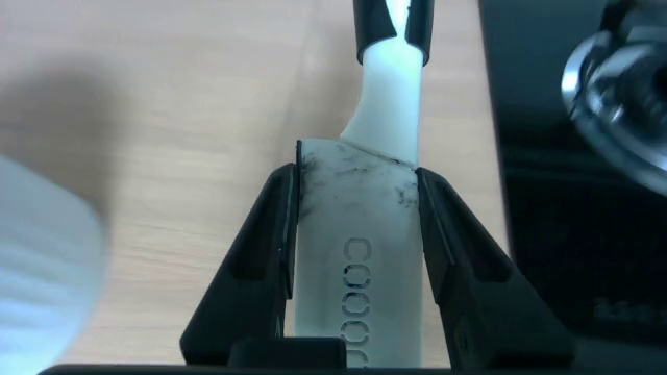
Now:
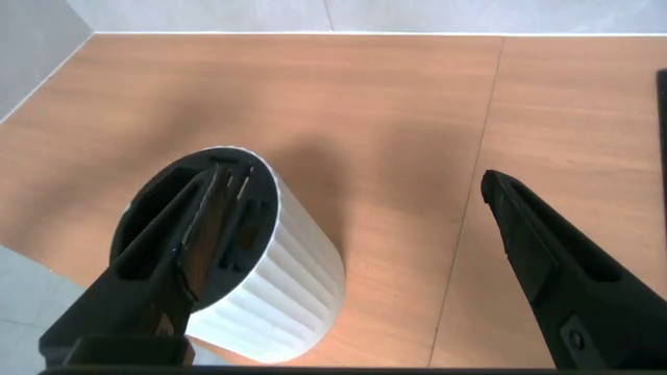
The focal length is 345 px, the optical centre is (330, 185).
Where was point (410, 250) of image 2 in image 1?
[209, 201]
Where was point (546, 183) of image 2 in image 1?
hidden
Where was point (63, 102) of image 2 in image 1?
out of view
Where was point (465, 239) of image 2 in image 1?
hidden
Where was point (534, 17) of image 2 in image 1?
out of view
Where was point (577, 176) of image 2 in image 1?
hidden
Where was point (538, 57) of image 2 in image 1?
out of view
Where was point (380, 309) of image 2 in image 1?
[159, 292]
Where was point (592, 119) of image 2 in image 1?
hidden
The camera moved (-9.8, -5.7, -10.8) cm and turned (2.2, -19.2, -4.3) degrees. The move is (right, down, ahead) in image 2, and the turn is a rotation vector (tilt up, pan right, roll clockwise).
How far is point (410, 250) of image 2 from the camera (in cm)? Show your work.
Same point in image 1: (209, 201)
Lens distortion: small
Without the rotation = (209, 201) rotated by (-2.2, 19.2, 4.3) degrees = (328, 209)
Shift in x = 328 - 410 = -82 px
Pixels from centre = 328 - 330 = -2 px
Depth = (focal length * move right - pixels from centre * move ahead) / shift = (345 * (-9.8) - (-2) * (-10.8)) / (-82) = (-3381 - 21.6) / (-82) = -3402.6 / (-82) = 41.5 cm
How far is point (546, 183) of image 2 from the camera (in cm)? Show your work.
Same point in image 1: hidden, so can't triangulate
Depth: about 41.6 cm
